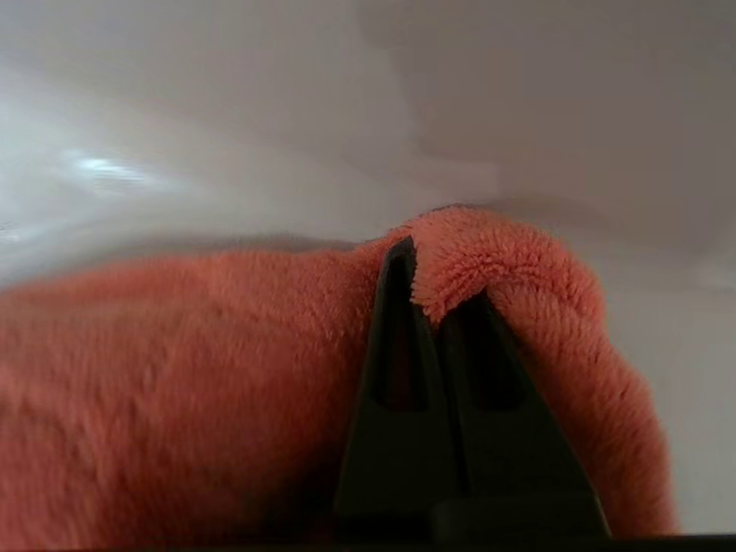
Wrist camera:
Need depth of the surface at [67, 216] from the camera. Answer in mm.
The surface at [67, 216] sits about 126 mm away.
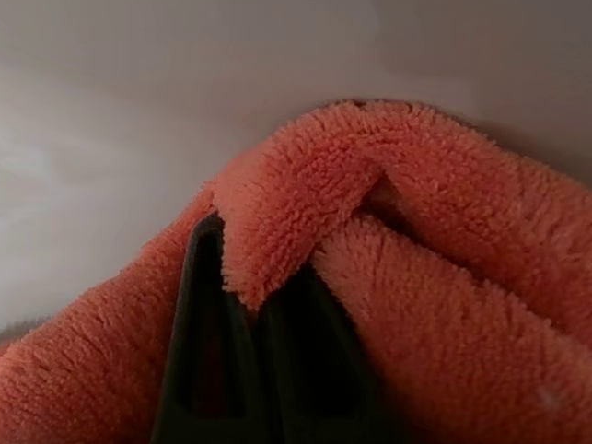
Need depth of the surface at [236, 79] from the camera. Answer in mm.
The surface at [236, 79] sits about 118 mm away.
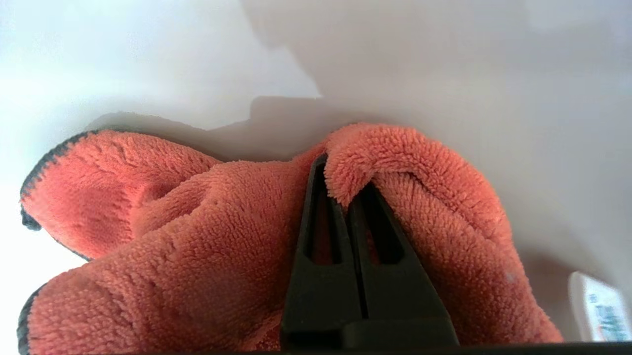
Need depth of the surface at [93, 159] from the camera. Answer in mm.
The surface at [93, 159] sits about 121 mm away.
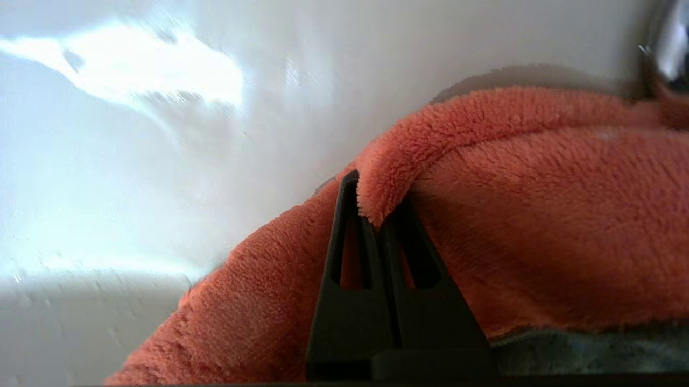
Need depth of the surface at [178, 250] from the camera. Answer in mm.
The surface at [178, 250] sits about 171 mm away.
